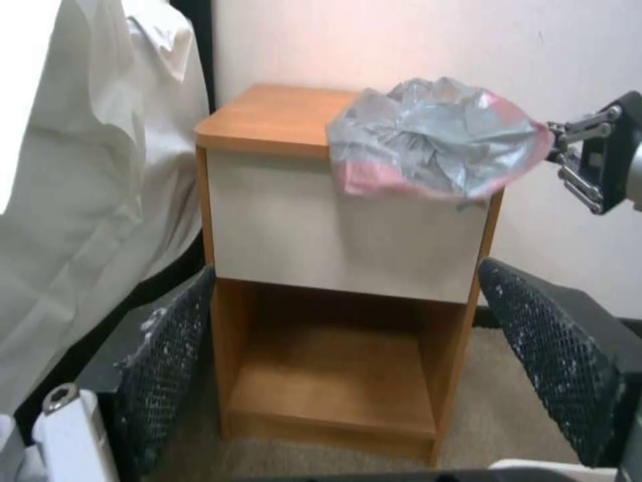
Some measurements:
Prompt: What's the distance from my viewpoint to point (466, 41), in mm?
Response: 651 millimeters

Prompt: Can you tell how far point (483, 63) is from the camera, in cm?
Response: 66.3 centimeters

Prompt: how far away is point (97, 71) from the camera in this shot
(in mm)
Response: 211 millimeters

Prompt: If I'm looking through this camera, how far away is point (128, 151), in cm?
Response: 25.9 centimeters

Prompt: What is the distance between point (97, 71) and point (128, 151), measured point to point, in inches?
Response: 2.2 inches

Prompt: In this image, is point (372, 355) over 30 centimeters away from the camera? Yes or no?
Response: yes

